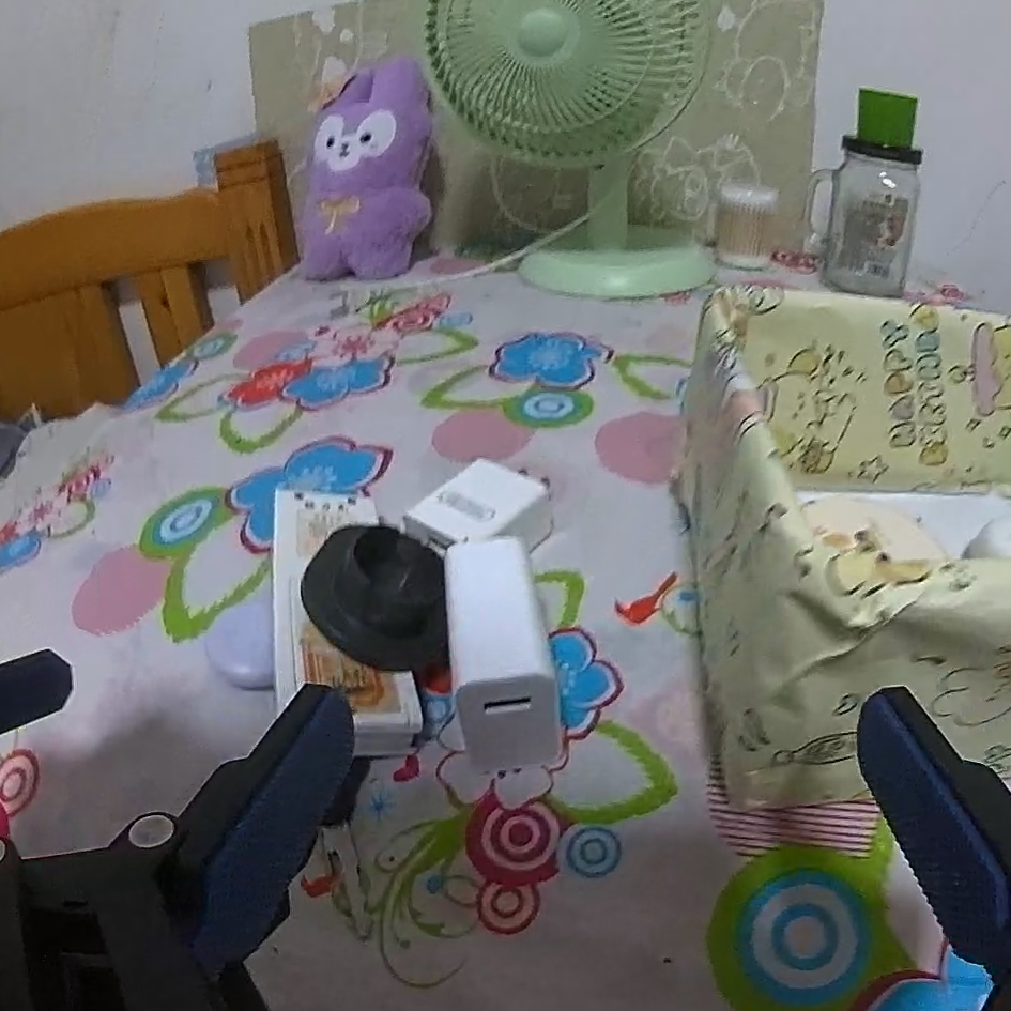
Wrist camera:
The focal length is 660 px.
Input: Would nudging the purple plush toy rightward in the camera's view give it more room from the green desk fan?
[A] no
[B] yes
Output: A
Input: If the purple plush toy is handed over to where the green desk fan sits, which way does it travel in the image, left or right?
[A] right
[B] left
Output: A
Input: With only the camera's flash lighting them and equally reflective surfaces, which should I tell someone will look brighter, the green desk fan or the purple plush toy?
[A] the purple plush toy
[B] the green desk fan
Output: B
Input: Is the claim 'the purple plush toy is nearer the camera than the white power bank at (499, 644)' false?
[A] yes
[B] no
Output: A
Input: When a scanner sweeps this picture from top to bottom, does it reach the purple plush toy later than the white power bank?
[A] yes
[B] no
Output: B
